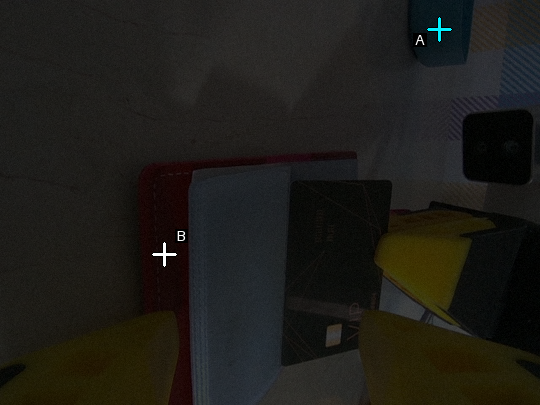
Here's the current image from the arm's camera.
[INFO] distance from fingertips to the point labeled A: 12 inches
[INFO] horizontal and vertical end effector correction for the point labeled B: left: 1 inch / up: 1 inch
